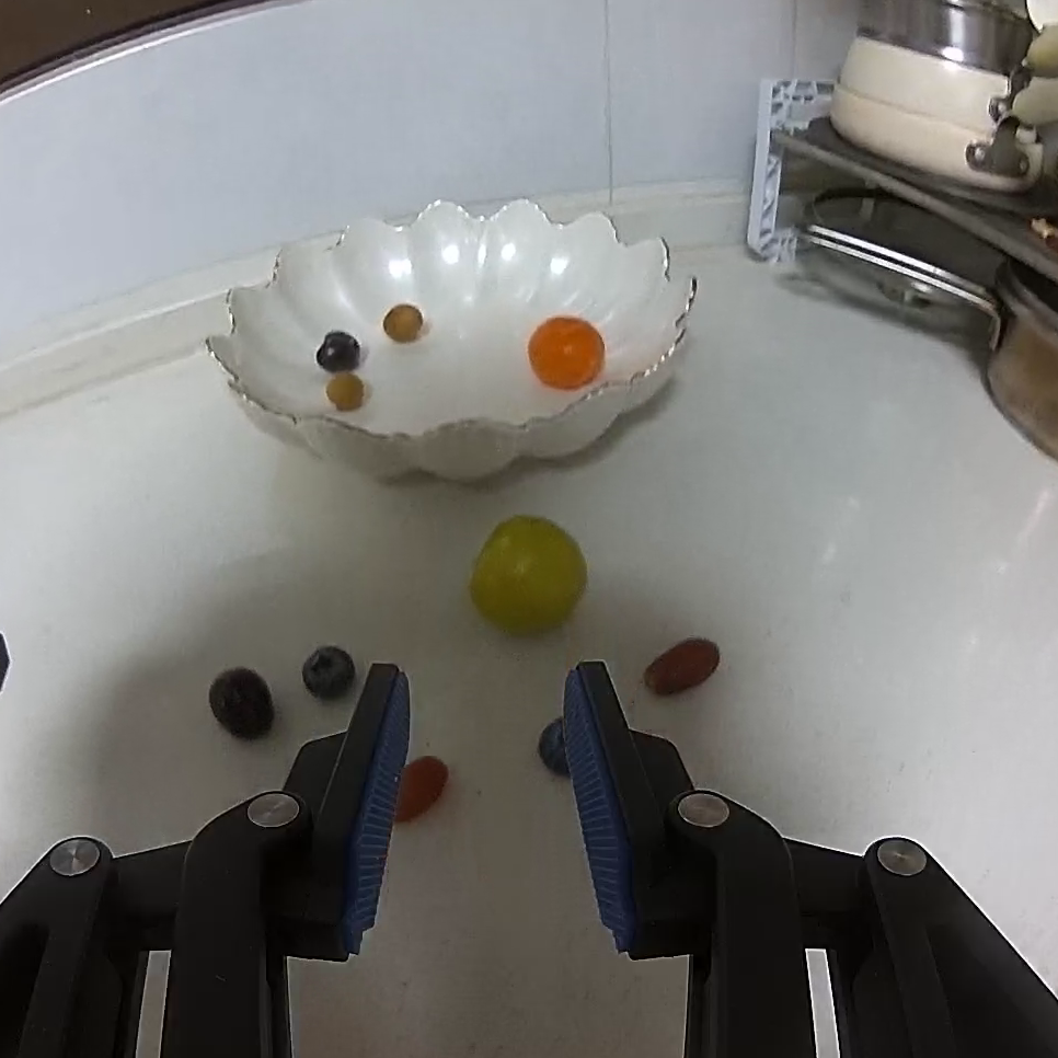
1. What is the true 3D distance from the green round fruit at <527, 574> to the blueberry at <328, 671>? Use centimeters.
9.1 cm.
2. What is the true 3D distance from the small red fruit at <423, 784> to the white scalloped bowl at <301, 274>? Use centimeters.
36.0 cm.
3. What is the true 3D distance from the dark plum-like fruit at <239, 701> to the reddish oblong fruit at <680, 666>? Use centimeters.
17.5 cm.
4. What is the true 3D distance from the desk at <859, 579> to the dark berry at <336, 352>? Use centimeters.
33.4 cm.
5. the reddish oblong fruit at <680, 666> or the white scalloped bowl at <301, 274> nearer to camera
The reddish oblong fruit.
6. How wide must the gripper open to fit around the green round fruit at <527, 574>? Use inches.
1.8 in.
